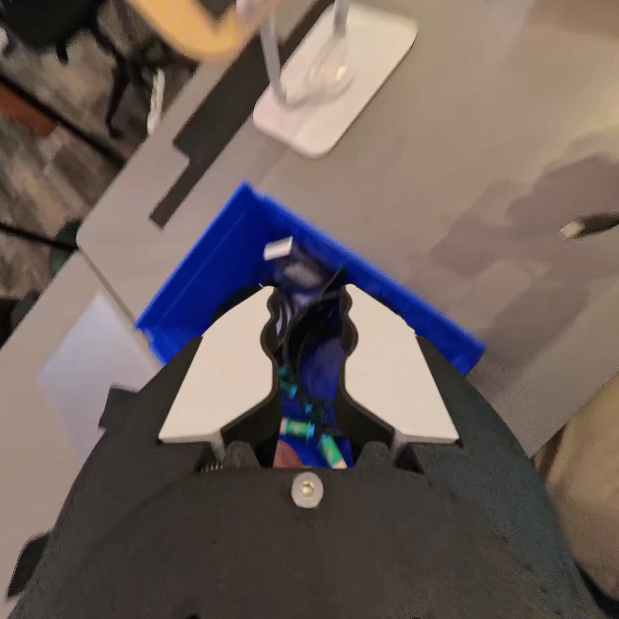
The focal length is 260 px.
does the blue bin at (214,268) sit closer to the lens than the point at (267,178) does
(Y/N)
Y

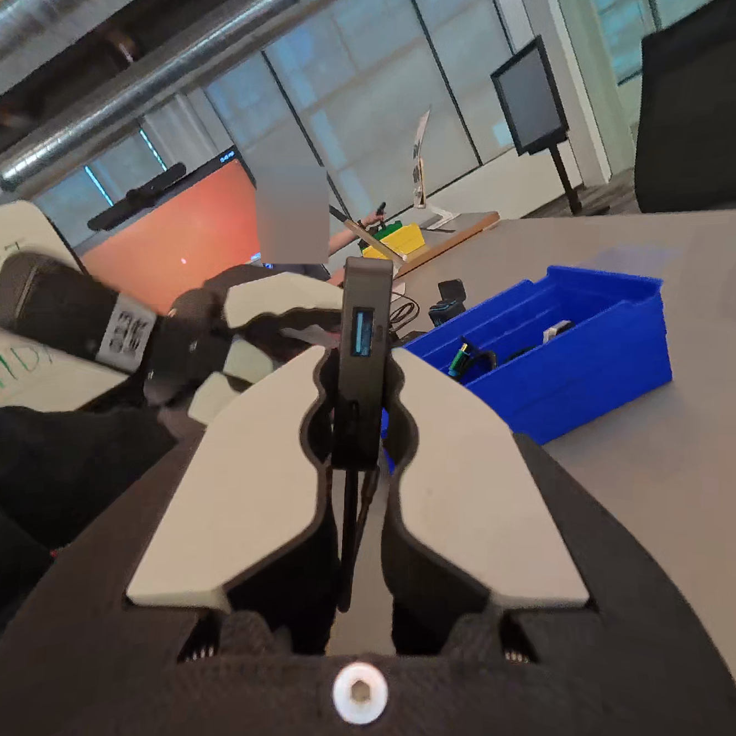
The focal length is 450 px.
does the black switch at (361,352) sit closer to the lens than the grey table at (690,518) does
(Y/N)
Y

